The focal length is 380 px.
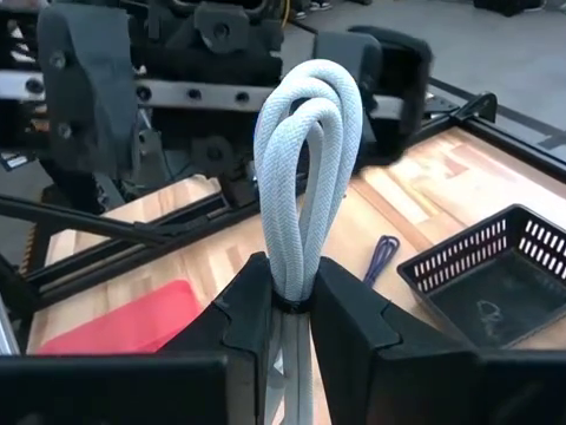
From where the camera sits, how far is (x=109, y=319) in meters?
0.425

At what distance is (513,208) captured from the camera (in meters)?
0.414

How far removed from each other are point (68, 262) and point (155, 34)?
0.541 metres

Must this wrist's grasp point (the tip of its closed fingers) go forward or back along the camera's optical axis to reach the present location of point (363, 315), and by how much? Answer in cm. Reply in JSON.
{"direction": "back", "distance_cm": 3.7}

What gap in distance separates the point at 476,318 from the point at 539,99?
2.213m

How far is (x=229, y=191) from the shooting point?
0.580 meters

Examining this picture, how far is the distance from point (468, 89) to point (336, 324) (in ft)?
8.701

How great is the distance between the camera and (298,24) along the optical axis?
13.208 ft

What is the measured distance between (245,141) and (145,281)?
0.429 metres

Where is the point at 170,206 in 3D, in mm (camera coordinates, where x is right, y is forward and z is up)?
(-196, 659, 11)

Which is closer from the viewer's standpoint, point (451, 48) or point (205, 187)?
point (205, 187)

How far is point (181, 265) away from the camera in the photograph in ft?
1.806

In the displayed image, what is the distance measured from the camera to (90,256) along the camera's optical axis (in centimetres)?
58.4

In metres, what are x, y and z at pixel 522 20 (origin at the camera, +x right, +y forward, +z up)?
(1.747, 2.871, 1.398)

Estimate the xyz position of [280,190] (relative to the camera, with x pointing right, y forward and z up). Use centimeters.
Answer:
(-0.1, 7.7, 0.4)

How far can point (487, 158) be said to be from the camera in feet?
1.851

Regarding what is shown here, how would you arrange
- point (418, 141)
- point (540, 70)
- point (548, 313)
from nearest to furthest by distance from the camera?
point (548, 313), point (418, 141), point (540, 70)

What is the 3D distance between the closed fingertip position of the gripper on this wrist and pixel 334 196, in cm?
3.1

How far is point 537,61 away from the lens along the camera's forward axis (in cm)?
240.9

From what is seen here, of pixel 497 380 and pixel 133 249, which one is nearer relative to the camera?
pixel 497 380

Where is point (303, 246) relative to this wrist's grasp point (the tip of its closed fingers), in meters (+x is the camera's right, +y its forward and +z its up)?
(0.001, -0.020, 0.010)

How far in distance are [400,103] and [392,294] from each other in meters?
0.301

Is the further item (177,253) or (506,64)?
(506,64)

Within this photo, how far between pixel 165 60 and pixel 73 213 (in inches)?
16.61

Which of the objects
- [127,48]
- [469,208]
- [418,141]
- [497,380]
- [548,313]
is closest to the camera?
[497,380]

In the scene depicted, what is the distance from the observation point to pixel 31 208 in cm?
46.9

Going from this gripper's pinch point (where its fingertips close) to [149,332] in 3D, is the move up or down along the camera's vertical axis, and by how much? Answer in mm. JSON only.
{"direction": "down", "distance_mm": 125}
